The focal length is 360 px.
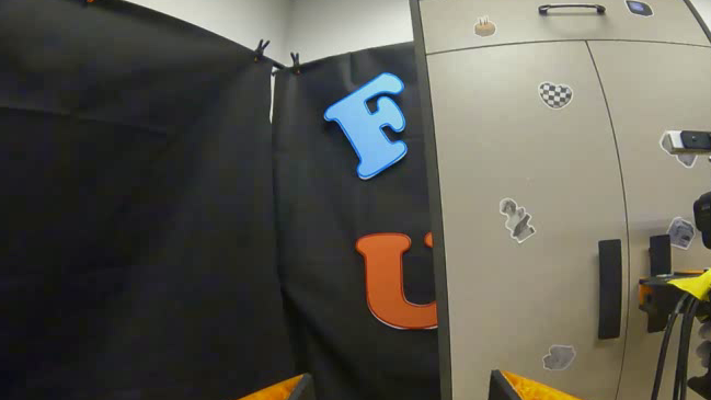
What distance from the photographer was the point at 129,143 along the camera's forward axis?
0.80 m

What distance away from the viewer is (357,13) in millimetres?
1700

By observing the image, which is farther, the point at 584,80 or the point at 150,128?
the point at 150,128

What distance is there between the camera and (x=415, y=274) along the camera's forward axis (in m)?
0.99

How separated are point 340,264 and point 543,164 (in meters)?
0.78

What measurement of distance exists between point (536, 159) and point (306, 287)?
895 mm

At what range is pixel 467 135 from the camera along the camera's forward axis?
1.555 feet

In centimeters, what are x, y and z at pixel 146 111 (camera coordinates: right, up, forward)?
(-60.6, 29.4, 84.9)

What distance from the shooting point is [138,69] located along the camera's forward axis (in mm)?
820

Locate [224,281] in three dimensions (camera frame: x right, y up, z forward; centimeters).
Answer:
(-39.9, -26.3, 97.2)

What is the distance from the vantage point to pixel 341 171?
1.13 m

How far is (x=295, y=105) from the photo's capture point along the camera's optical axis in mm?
1236

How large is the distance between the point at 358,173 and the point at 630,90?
0.83 meters

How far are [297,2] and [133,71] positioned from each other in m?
1.53

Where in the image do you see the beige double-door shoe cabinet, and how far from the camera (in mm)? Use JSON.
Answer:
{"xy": [526, 155], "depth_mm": 440}

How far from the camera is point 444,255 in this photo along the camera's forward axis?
47.9 centimetres

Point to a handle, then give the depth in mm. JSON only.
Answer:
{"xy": [571, 9], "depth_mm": 401}

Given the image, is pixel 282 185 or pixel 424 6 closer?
pixel 424 6

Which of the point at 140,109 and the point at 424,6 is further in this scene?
the point at 140,109
